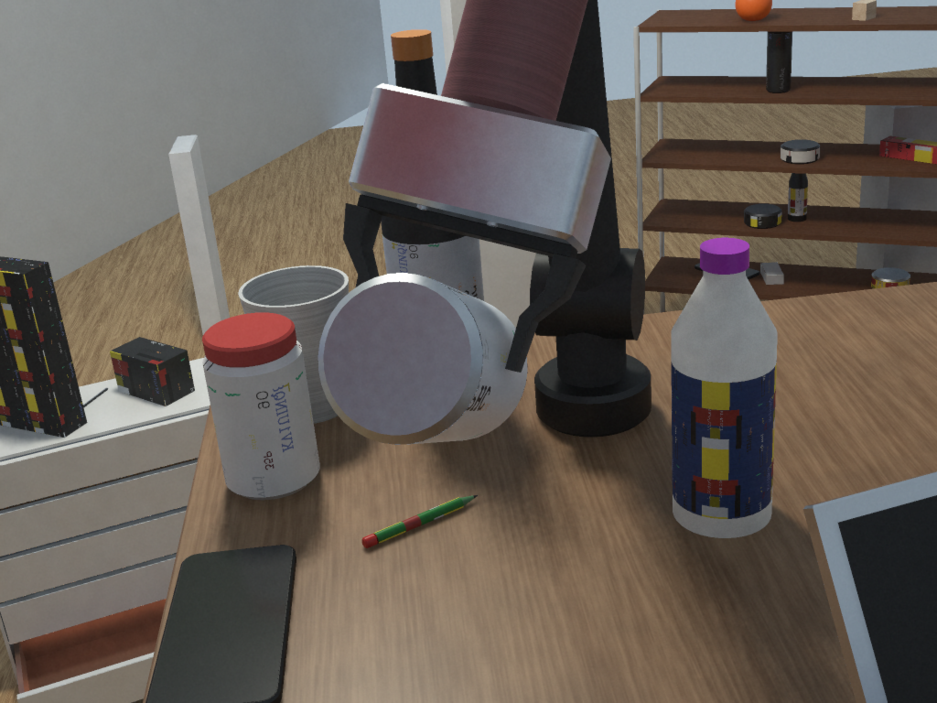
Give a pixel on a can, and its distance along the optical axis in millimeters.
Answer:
(418, 362), 508 millimeters

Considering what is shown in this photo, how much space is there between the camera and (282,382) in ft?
2.758

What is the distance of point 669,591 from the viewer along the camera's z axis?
0.741m

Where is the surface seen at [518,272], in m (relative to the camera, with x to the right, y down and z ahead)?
(0.089, -0.142, 2.140)

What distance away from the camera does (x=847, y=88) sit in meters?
2.621

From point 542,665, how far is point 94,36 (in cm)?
357.1

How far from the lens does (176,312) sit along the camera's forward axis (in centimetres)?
343.6

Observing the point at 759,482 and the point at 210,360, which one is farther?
the point at 210,360

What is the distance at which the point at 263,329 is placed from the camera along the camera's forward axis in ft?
2.790

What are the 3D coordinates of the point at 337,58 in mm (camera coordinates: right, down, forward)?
(-579, -1294, 5271)

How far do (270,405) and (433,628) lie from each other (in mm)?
210

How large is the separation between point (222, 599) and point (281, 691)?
0.100 m

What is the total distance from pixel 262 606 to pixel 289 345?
0.624 ft

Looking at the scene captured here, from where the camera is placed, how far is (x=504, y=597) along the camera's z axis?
2.457 ft

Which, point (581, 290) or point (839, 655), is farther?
point (581, 290)

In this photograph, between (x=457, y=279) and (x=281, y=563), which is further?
(x=457, y=279)

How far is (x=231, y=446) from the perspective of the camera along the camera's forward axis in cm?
85.9

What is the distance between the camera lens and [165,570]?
200.0 centimetres

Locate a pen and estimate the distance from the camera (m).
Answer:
(415, 521), 0.824 m
